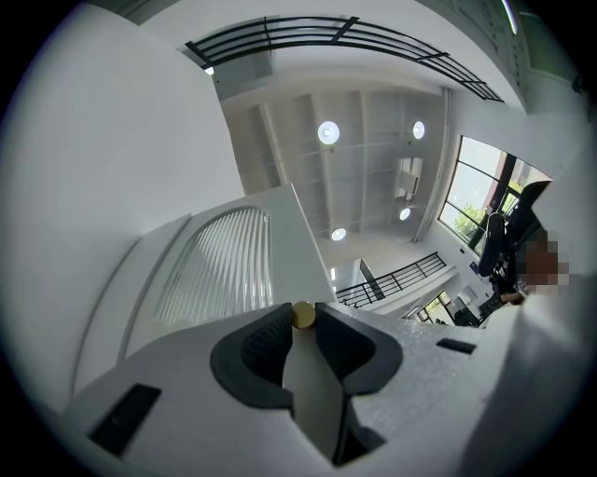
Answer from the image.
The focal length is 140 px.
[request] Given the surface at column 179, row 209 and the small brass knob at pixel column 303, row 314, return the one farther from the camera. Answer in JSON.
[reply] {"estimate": "surface at column 179, row 209"}
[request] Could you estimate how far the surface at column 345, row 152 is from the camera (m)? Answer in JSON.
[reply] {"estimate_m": 4.08}
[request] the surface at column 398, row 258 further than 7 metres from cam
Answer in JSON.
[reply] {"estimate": false}
